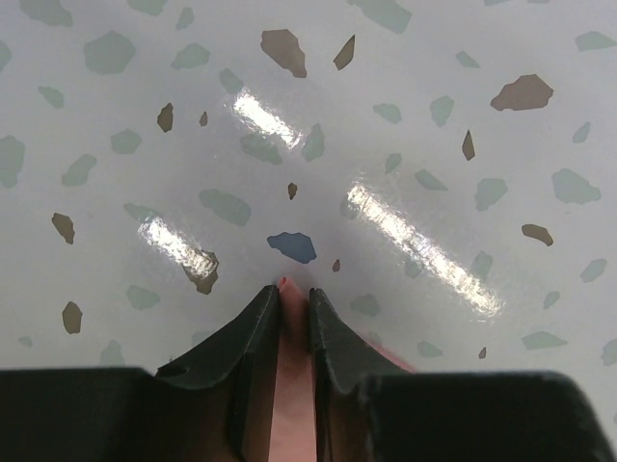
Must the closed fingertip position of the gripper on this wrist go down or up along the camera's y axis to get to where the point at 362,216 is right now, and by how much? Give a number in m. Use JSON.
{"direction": "up", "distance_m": 0.031}

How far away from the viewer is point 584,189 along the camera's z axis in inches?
5.68

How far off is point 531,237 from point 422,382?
5.43 inches

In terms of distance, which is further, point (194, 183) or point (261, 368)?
point (194, 183)

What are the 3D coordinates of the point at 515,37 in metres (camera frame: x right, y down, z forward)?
(0.073, -0.072, 0.136)

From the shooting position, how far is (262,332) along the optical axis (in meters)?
0.097

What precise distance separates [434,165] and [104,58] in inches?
5.10

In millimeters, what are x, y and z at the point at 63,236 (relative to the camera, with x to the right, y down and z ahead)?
(-100, 1, 148)

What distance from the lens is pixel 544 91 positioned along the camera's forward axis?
0.455 feet

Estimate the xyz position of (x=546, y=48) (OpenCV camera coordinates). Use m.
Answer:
(0.085, -0.068, 0.136)

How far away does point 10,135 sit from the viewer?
0.467ft

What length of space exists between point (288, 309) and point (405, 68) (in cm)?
10.2

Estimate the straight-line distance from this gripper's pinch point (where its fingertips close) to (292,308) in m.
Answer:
0.005

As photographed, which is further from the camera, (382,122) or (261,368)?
(382,122)

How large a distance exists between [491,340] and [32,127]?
0.200 meters

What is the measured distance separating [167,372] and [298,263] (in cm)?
8.3

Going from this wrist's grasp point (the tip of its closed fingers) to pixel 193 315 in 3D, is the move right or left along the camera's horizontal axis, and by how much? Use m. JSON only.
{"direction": "left", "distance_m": 0.042}

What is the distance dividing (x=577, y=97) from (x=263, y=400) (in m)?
0.152

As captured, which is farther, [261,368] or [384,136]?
[384,136]

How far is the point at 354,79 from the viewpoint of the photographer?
138 millimetres

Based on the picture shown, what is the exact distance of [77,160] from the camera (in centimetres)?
14.4

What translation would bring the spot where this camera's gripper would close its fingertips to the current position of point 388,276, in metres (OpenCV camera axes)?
(0.038, -0.007, 0.002)

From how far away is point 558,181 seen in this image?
144 millimetres

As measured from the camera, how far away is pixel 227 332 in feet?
0.319

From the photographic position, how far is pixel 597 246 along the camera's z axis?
14.8cm
